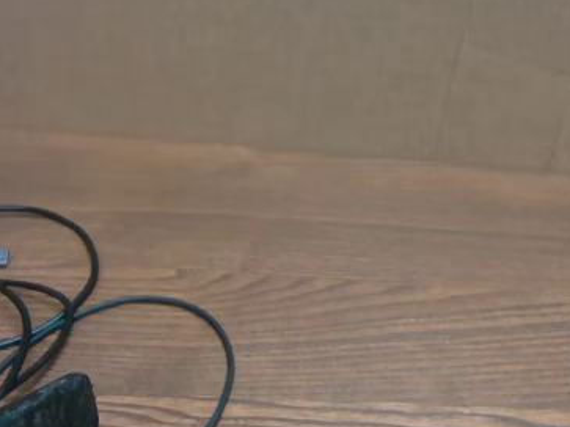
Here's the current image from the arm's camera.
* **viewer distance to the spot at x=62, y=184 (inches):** 21
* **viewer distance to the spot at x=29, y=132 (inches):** 25
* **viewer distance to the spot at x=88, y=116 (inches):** 25
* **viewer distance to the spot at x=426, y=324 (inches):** 14
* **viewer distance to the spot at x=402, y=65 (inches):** 22
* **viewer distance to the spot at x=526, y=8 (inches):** 21
